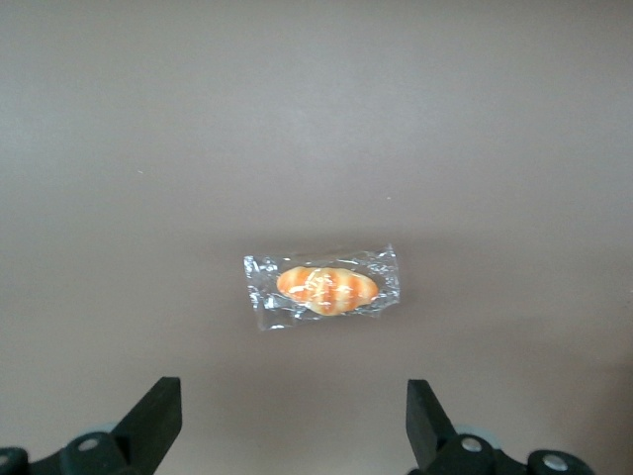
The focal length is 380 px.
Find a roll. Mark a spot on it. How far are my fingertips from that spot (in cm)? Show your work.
Where the fingertips would meet: at (290, 366), depth ~ 16.3 cm
Roll: at (323, 287), depth ~ 48.6 cm
Forward = object depth - fingertip depth = 48.6 - 16.3 = 32.3 cm
Right of the fingertips ~ 1.8 cm
Down from the fingertips ~ 0.4 cm
Total distance = sqrt(forward**2 + right**2 + down**2) = sqrt(32.3**2 + 1.8**2 + 0.4**2) = 32.4 cm
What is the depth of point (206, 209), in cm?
51.1
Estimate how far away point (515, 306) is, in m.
0.52
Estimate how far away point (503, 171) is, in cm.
48.5
